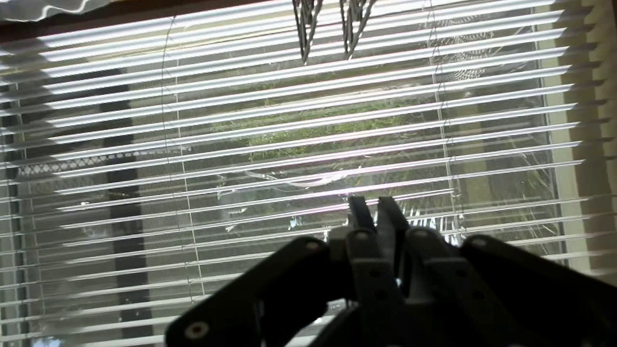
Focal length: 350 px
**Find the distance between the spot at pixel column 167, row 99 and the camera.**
approximately 443 millimeters

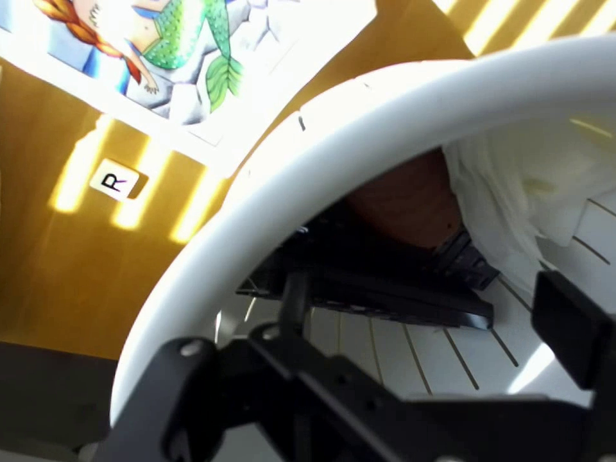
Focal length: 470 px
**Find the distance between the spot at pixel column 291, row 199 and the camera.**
approximately 104 millimeters

